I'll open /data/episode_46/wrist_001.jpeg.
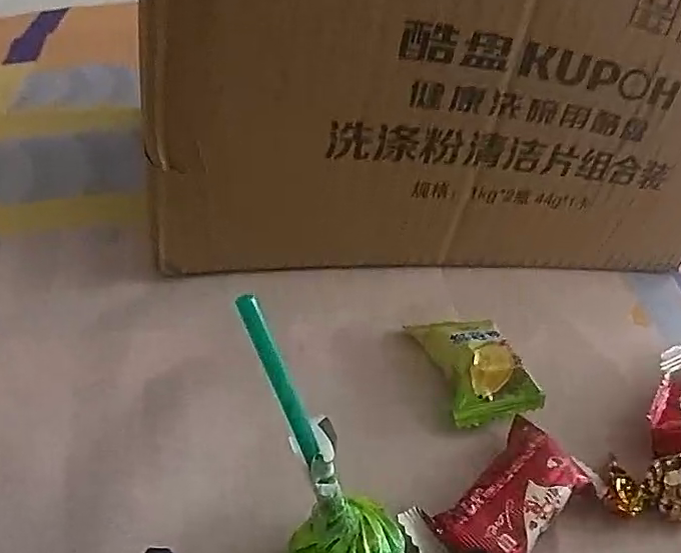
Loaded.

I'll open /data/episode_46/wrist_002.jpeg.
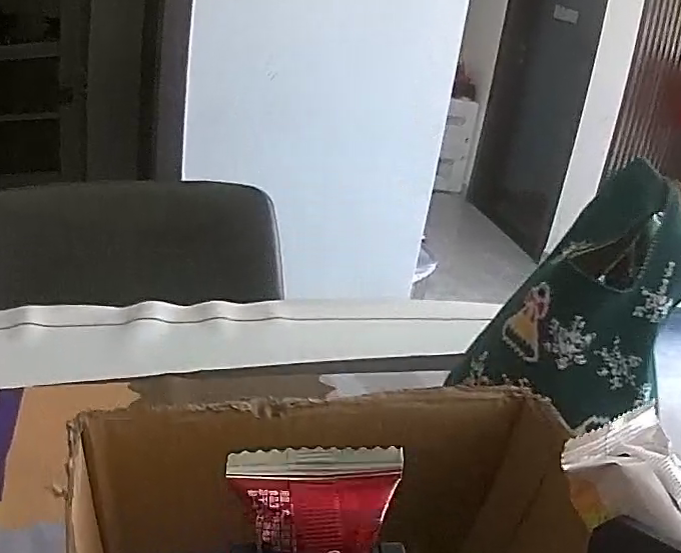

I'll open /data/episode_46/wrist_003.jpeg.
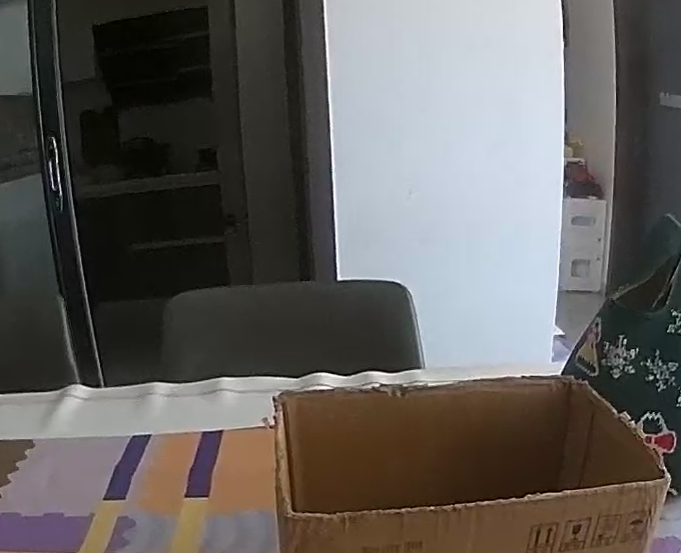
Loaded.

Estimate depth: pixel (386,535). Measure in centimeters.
30.0
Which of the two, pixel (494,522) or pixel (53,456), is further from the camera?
pixel (53,456)
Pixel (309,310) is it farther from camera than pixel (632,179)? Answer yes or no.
no
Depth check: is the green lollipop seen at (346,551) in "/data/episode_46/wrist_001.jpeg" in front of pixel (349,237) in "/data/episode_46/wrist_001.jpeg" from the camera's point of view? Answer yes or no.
yes
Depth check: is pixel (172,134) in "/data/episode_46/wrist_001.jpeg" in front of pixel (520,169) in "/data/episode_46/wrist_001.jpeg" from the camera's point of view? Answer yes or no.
yes
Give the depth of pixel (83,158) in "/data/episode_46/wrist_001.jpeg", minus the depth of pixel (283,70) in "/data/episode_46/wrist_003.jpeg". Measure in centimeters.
-131.1
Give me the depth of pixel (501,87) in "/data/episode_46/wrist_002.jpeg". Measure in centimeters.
346.8
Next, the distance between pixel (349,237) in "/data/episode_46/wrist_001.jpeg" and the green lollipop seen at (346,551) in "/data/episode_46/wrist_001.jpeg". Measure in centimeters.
11.3
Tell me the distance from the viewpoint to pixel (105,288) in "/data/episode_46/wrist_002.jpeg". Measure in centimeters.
64.4
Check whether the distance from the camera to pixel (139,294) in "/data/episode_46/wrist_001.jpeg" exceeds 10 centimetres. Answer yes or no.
yes
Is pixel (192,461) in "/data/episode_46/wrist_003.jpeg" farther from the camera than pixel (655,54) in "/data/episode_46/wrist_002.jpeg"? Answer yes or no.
no
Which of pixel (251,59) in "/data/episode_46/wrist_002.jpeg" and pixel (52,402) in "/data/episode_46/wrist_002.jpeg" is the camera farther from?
pixel (251,59) in "/data/episode_46/wrist_002.jpeg"
